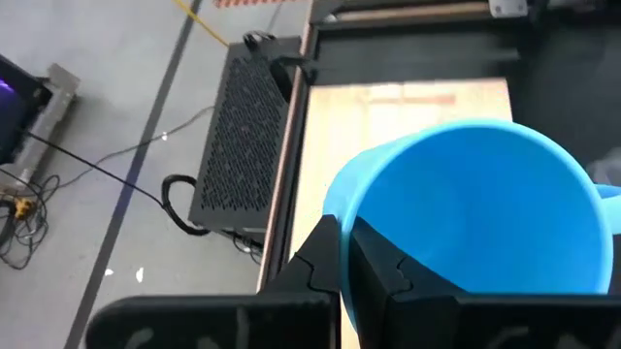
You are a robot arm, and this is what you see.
Q: Order the black perforated box near (x=243, y=136) and the surface at (x=592, y=168) by distance to the camera: which is closest?
A: The surface at (x=592, y=168).
Q: Depth estimate for the surface at (x=76, y=177), please. Spell it out.
A: One hundred sixty-three centimetres.
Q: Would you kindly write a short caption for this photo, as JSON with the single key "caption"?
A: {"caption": "A light blue cup at a black gripper, above a dark work surface with a pale wooden board"}
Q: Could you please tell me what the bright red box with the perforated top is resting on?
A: The floor, but the box is dark grey or black.
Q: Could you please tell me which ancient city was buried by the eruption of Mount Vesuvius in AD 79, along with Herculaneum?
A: Pompeii
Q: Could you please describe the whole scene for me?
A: A light blue cup is at the black gripper's fingers, above a dark work surface with a pale wooden board on it. To the left, a dark perforated box and some tangled cables lie on a grey floor marked with a dark line.
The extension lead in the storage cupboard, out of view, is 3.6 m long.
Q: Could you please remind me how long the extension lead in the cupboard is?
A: 3.6 m
